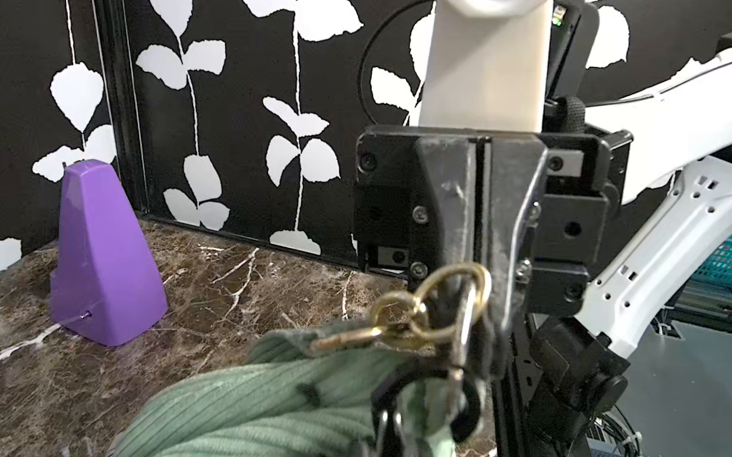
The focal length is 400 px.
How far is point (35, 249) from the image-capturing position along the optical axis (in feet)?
2.183

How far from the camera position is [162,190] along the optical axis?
2.769 feet

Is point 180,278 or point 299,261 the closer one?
point 180,278

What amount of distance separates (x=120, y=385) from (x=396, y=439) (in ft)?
1.591

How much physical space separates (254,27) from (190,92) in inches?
6.73

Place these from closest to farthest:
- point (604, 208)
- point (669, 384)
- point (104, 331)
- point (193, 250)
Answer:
point (604, 208) → point (104, 331) → point (669, 384) → point (193, 250)

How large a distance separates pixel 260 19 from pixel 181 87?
195 mm

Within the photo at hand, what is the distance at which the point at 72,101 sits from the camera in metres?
0.679

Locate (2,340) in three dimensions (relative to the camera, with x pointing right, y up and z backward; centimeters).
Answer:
(-42.6, -12.5, -49.9)

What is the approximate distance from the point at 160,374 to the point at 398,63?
1.737 feet

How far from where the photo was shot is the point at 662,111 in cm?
27.0

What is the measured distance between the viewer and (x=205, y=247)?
28.10 inches

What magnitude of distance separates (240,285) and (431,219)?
569mm

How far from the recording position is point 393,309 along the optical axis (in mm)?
101

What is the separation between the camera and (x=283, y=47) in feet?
2.202

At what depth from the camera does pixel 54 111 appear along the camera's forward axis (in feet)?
2.135

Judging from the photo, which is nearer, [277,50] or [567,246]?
[567,246]

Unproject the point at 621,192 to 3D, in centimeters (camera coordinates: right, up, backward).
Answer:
(16.9, 2.2, -25.3)

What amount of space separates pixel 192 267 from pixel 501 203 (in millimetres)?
636

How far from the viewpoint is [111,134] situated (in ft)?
2.524

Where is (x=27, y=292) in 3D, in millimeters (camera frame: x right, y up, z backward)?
(-457, -82, -571)

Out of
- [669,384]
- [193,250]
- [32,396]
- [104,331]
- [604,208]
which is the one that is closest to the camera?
[604,208]

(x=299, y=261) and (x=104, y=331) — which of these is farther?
(x=299, y=261)
